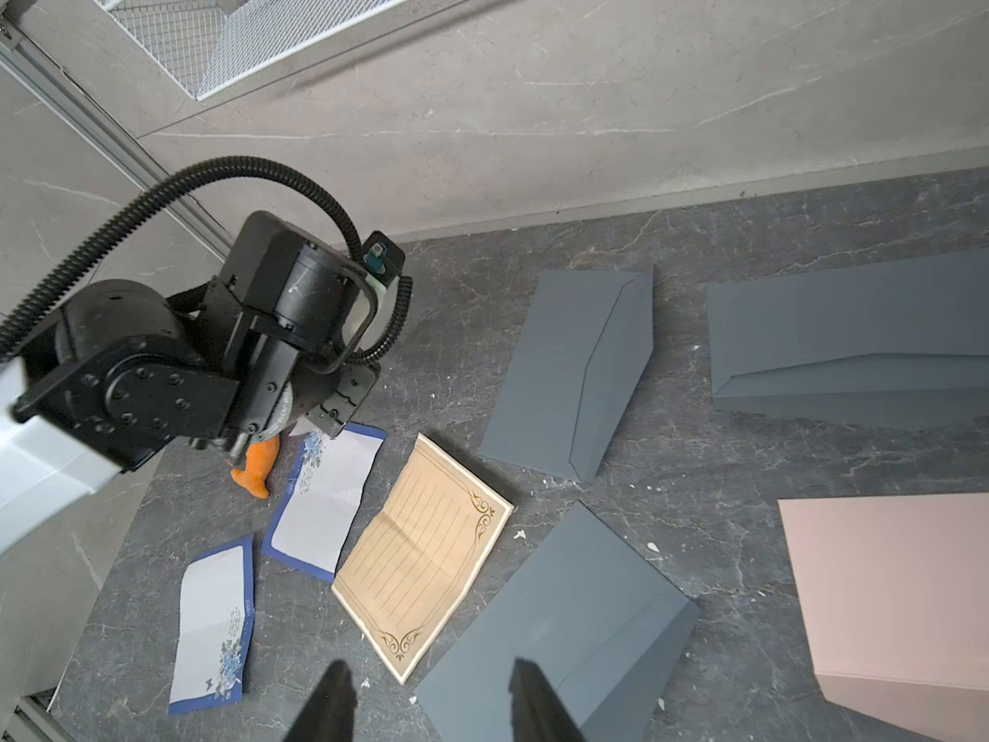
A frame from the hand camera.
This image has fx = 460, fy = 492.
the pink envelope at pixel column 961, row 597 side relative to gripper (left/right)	Right
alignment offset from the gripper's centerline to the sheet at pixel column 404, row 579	3.7 centimeters left and 25.9 centimeters down
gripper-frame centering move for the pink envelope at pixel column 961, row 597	33.0 centimeters right and 13.9 centimeters down
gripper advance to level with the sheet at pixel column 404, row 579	28.6 centimeters
